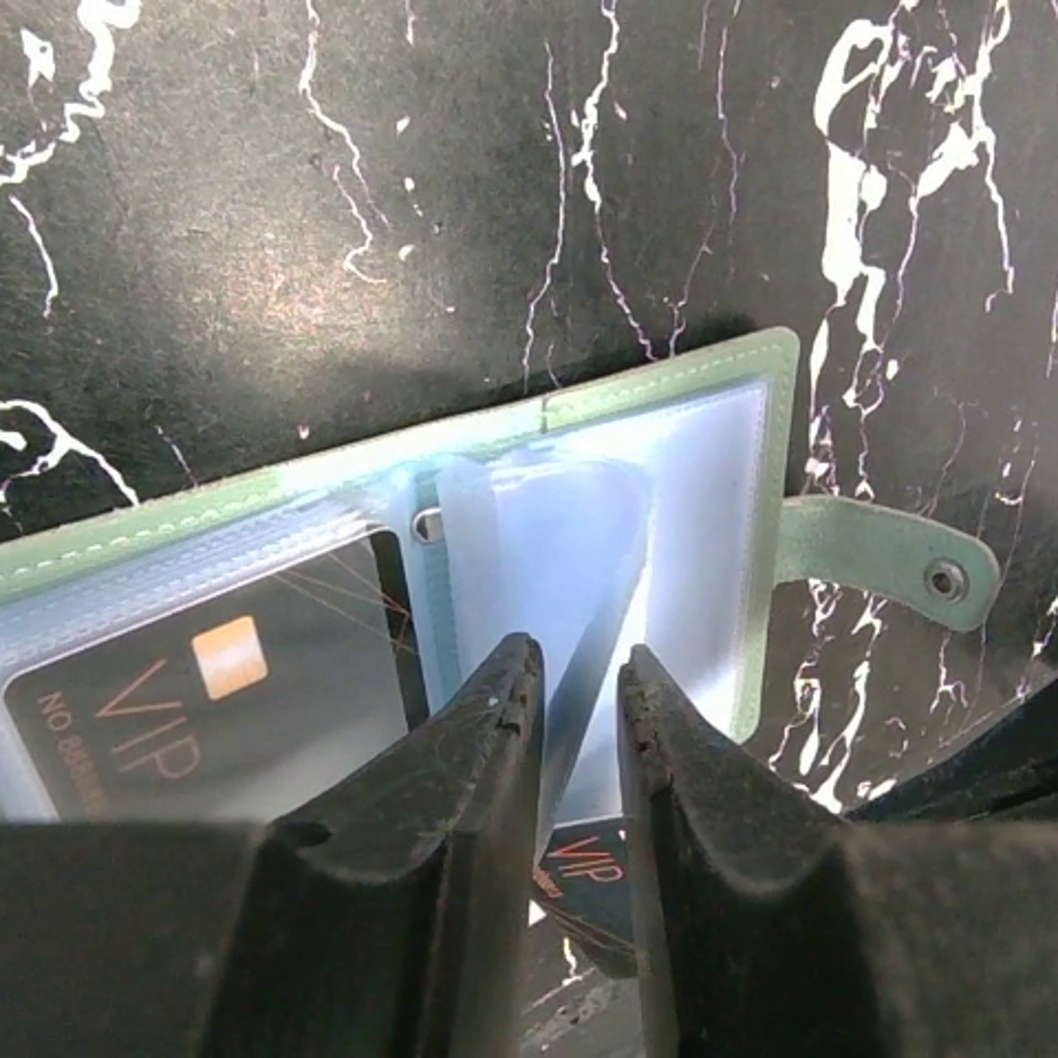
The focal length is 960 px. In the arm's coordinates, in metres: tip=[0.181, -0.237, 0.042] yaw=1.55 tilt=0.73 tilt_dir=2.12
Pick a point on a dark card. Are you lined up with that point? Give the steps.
Dark card: at (221, 710)
Spot straight below the gripper: (516, 604)
Offset right in the picture ≈ -0.050 m
Offset up in the picture ≈ 0.002 m
Picture right, in the arm's axes = (cos(yaw), sin(yaw)) = (cos(1.55), sin(1.55)) = (0.021, 1.000)
Picture up, in the arm's axes = (-sin(yaw), cos(yaw)) = (-1.000, 0.021)
Move = offset right × picture right + offset up × picture up = -0.050 × (0.021, 1.000) + 0.002 × (-1.000, 0.021) = (-0.003, -0.050) m
Target = tip + move = (0.181, -0.237) + (-0.003, -0.050) = (0.178, -0.287) m
Length of the move = √((-0.003)² + (-0.050)²) = 0.050 m
Lined up (within 0.02 m)? 0.050 ≥ 0.02, so no
